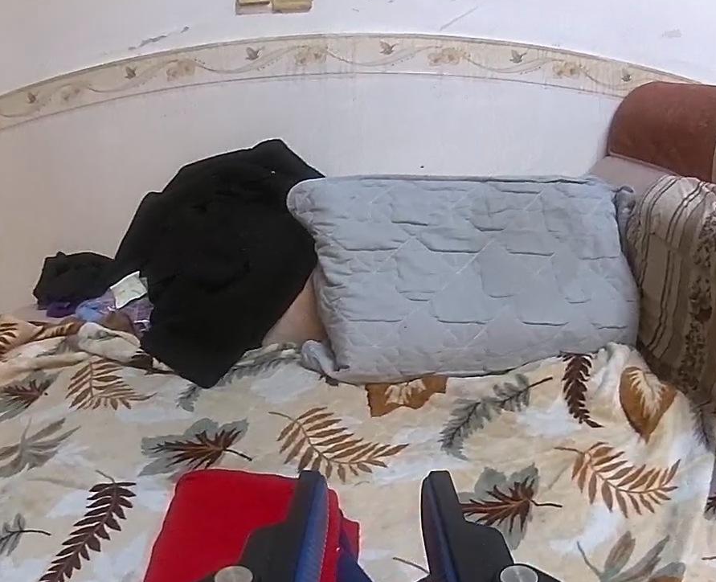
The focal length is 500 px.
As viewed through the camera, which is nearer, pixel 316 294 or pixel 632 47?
pixel 316 294

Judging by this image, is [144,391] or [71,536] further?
[144,391]

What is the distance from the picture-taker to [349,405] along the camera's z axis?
0.681 meters

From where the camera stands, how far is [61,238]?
3.702ft

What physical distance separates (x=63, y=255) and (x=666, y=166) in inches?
54.67

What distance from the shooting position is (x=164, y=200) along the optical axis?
0.977 meters

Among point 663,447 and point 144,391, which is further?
point 144,391

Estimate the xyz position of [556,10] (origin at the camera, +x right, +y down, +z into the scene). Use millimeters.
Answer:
(461, -687, 974)

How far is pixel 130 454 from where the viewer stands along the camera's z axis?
0.570m

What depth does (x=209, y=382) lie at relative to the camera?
741mm

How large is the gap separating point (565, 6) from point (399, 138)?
0.541 metres

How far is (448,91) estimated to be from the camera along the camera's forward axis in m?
1.045

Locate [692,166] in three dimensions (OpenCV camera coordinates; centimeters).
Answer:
(60.9, -25.0, 73.9)

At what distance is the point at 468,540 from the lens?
8.8cm

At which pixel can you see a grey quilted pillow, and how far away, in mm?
[472,277], 769 mm

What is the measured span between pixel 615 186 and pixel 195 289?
2.711ft

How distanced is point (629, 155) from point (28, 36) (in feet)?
4.910

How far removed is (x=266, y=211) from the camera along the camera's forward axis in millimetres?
959
